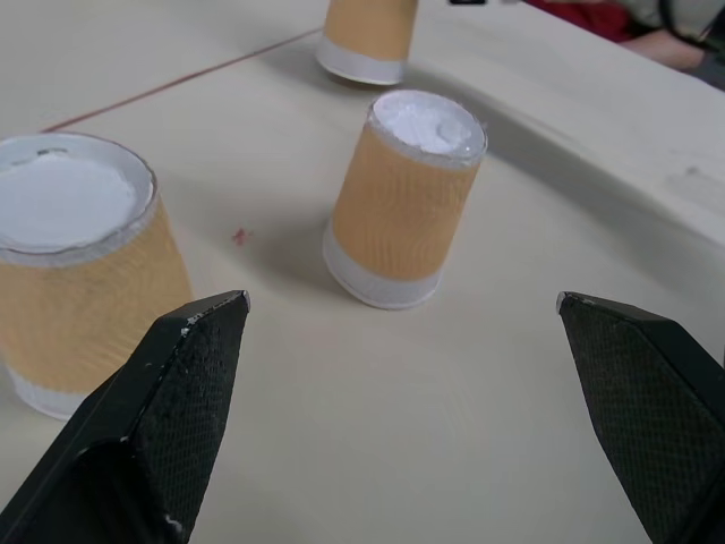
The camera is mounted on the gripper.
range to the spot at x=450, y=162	182 millimeters.
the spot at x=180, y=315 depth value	77 millimeters.
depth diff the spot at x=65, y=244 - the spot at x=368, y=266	-95 millimeters.
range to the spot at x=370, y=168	189 millimeters.
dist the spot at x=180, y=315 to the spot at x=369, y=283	147 millimeters.
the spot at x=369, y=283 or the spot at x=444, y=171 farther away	The spot at x=369, y=283.
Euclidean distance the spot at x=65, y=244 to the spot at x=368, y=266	126 millimeters.
